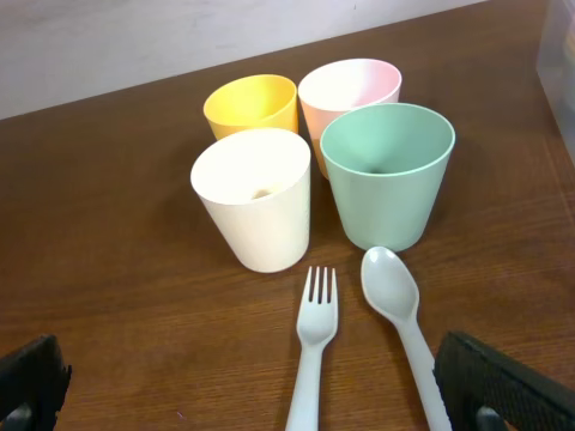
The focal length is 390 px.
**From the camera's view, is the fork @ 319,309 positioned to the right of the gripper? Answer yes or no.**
Yes

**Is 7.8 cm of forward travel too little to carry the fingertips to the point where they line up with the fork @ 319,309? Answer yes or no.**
Yes

